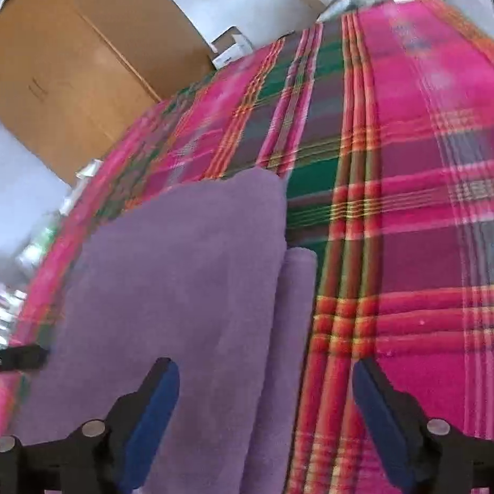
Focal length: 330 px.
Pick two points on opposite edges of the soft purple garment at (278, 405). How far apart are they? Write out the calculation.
True size ≈ 1.6 cm
Edges: (259, 402), (296, 409)
Apparent size = √((296 − 259)² + (409 − 402)²) = 38 px
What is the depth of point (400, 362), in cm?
12.2
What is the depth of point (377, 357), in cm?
12.9
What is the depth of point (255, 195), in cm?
18.7
